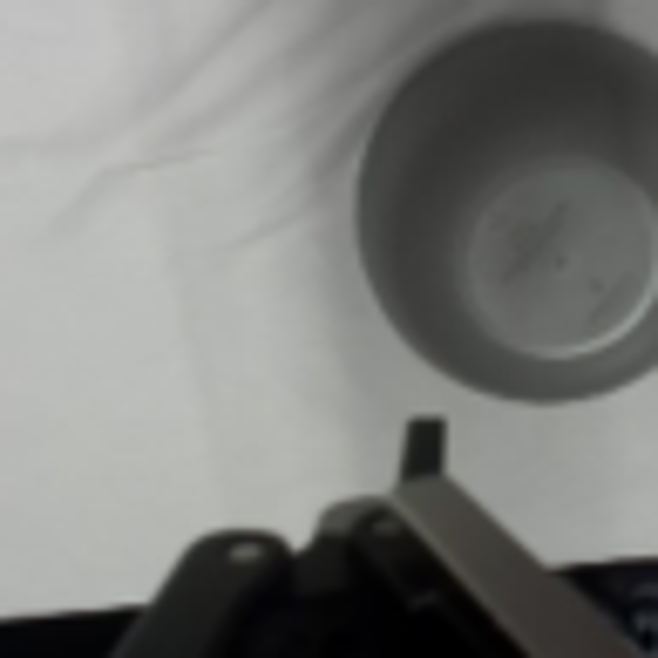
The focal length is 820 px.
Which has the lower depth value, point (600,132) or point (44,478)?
point (600,132)

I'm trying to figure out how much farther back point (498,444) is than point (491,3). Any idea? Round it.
about 7 cm

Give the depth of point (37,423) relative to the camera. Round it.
about 45 cm

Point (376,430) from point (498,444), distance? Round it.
about 6 cm

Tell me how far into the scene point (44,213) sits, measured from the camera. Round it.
about 41 cm

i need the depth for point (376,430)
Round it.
about 43 cm

